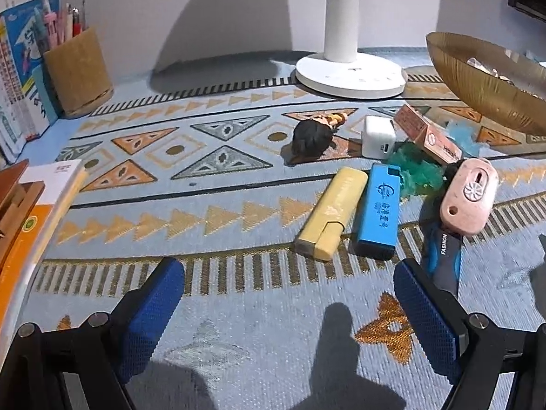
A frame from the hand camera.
Input: After the black figurine and the pink oval gadget trade places, the pink oval gadget ends up on which side of where it started in the image, left or right?
Options: left | right
Output: left
Input: A lid slides in horizontally and hides the pink oval gadget only after hiding the white charger cube @ (378, 139). From which side of the image does it enter: right or left?
Options: left | right
Output: left
Input: With y growing downward, would a filter keeping objects whose y is smaller than the y of the white charger cube @ (378, 139) keep the yellow lighter @ (332, 213)?
Options: yes | no
Output: no
Input: If a crop box centered on the dark strip marked FASHION were slid until it was centered on the yellow lighter @ (332, 213), would it slide left or right?
Options: left | right
Output: left
